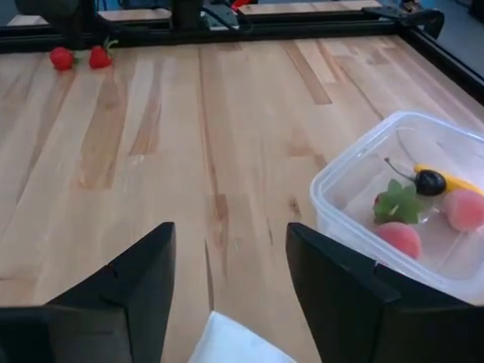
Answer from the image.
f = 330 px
sideways move to the small round pink toy fruit at (396,232) ... 132 mm right
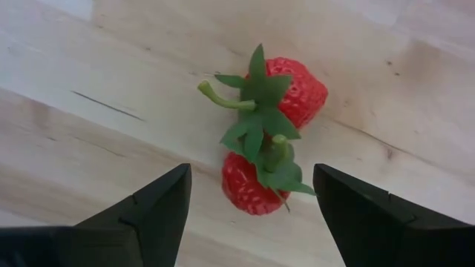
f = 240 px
sideways move to the red strawberry at (253,199) ... 3 mm left
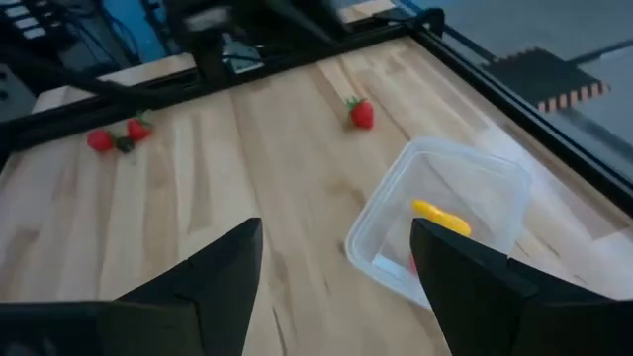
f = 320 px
sideways move to the strawberry at (361,109) ... 53 mm right
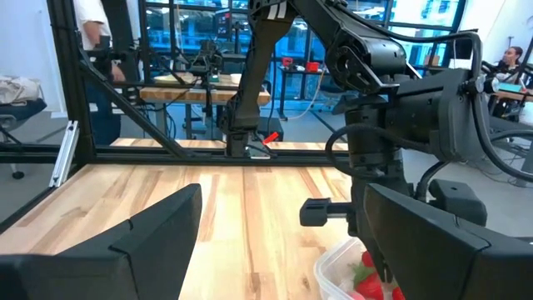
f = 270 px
sideways move to the red strawberry at (369,287) ... 115 mm right
